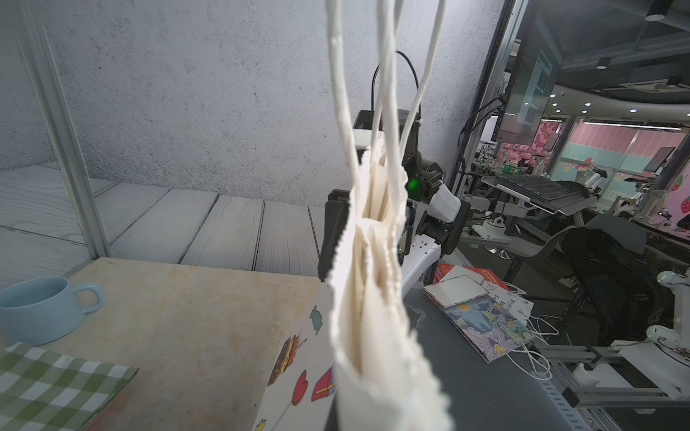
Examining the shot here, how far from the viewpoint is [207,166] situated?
2.124 ft

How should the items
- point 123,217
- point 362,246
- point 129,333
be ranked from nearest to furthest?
point 362,246 → point 129,333 → point 123,217

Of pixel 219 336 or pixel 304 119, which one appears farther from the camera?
pixel 304 119

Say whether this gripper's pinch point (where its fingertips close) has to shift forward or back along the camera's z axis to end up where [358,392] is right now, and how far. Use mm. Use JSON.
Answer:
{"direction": "back", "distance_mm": 30}

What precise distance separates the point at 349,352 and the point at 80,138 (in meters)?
0.884

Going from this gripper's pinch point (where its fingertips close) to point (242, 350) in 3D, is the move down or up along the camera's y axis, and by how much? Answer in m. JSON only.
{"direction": "down", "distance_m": 0.188}

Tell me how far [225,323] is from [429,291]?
1.865 feet

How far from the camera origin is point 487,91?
597mm

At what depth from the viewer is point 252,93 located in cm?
58.4

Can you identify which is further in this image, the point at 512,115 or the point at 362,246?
the point at 512,115

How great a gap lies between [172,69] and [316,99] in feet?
1.076

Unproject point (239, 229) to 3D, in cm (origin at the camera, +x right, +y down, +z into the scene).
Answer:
(-33.3, 0.2, 70.8)

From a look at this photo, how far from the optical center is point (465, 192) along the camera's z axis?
27.43 inches

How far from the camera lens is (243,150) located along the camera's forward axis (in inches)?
25.08

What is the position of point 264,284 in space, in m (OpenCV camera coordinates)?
(-0.252, 0.150, 0.688)

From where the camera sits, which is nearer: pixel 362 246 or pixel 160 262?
pixel 362 246

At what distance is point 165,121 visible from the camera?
0.594m

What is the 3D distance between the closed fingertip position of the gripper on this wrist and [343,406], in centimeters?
2.9

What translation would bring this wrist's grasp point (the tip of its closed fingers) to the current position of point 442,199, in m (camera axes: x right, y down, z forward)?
(0.180, -0.105, 0.396)

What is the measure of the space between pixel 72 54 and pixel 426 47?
2.556 feet

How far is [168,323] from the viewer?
1.729 feet

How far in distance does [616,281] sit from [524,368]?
3.191ft

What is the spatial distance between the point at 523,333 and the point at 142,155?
1.120 m

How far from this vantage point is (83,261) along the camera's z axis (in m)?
0.637

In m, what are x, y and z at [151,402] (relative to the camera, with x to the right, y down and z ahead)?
(-0.335, 0.268, 0.399)

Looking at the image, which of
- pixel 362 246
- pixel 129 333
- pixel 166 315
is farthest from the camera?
pixel 166 315

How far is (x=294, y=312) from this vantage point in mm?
621
